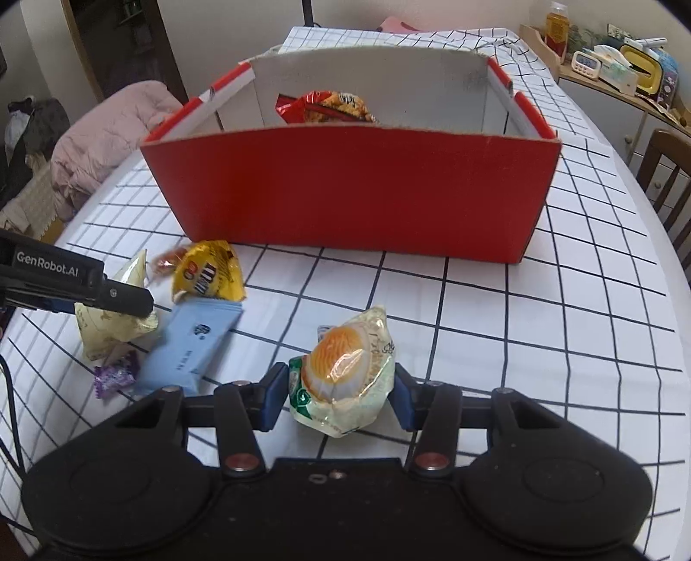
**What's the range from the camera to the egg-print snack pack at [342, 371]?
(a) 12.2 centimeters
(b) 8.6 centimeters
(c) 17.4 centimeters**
(a)

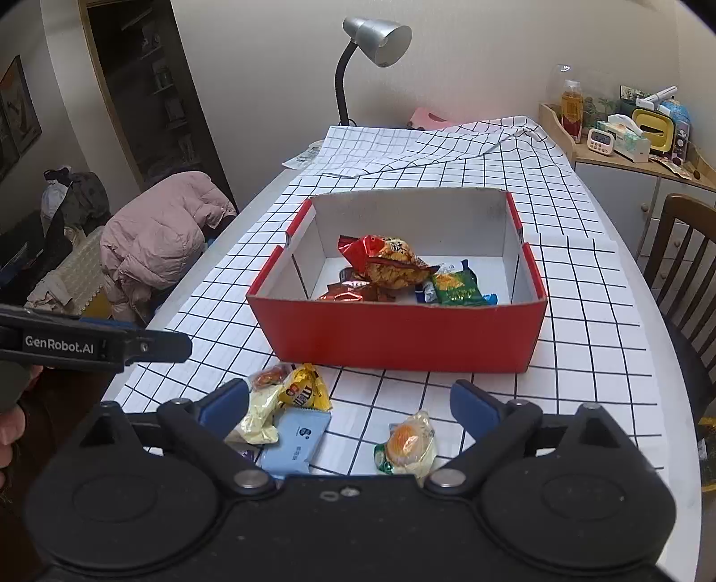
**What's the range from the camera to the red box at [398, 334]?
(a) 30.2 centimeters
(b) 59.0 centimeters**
(a)

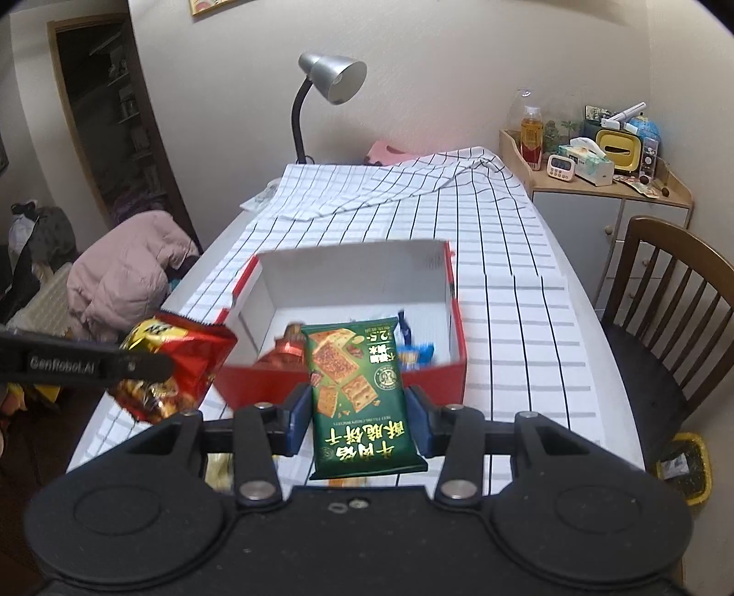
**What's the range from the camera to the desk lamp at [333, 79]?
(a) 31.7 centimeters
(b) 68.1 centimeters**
(b)

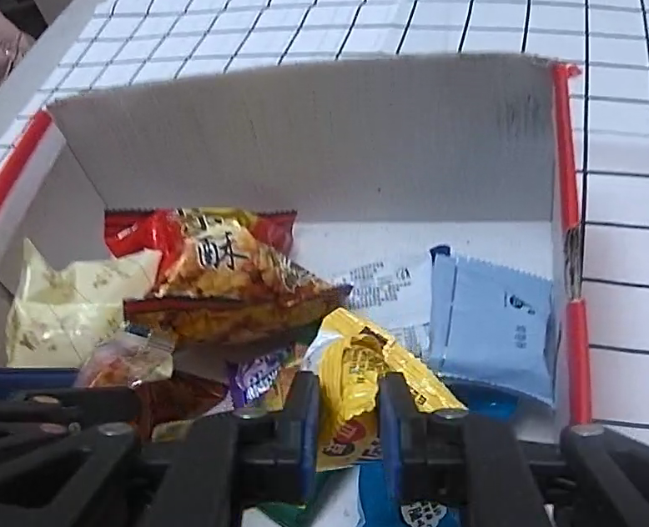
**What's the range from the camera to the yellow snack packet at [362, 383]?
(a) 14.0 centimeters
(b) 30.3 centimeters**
(a)

